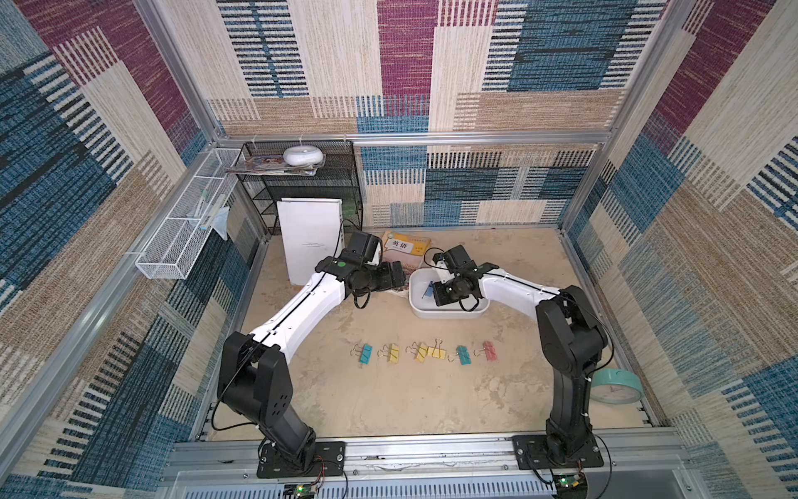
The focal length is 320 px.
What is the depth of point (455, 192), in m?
1.16
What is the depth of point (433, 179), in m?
1.10
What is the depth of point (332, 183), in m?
1.11
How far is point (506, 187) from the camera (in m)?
1.14
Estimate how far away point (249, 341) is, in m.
0.46
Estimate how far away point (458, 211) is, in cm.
121.9
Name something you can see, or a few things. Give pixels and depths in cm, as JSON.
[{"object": "white round device", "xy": [301, 155], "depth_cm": 87.9}, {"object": "magazine on shelf top", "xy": [275, 164], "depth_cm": 92.0}, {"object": "black wire mesh shelf", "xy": [336, 179], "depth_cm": 110.0}]
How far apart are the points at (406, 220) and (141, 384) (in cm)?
91.0
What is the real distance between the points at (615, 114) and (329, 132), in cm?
84.4
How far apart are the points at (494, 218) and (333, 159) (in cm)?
64.8
